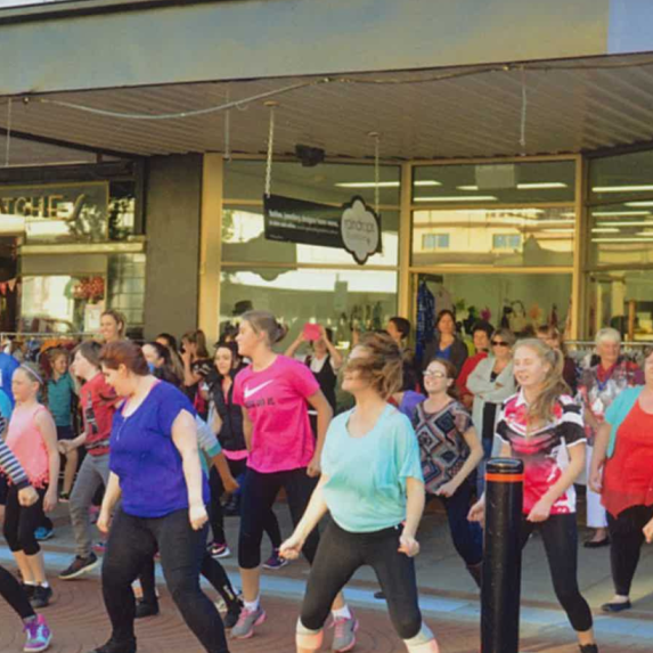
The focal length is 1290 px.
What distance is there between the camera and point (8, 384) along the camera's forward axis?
11.2m

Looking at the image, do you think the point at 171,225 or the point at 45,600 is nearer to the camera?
the point at 45,600

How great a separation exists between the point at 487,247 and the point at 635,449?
7.77m

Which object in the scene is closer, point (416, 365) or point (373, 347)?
point (373, 347)

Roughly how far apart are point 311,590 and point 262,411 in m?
1.71

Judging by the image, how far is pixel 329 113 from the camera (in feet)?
42.8

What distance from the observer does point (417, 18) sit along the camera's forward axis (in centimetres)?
1025

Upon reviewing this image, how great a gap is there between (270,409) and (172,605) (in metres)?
1.77

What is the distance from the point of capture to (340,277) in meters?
16.3

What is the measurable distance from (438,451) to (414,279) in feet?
26.6

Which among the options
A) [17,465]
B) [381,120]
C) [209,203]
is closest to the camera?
[17,465]

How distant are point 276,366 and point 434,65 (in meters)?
3.62

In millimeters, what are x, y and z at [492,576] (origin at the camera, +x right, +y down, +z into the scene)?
(705, 1058, 5427)

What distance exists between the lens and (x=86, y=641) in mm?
7587

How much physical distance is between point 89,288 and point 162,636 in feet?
31.4

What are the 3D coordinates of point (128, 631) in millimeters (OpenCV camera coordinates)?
(-1093, 1684, 7078)

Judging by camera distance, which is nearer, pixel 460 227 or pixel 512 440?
pixel 512 440

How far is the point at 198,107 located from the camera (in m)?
12.8

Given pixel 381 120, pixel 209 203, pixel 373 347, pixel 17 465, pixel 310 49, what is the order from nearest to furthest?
pixel 373 347 → pixel 17 465 → pixel 310 49 → pixel 381 120 → pixel 209 203

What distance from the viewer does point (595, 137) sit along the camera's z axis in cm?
1398

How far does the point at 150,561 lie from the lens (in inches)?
303

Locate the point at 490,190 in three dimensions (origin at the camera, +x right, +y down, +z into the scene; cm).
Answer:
(200, -166, 1571)

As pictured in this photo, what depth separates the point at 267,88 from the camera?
38.3 ft
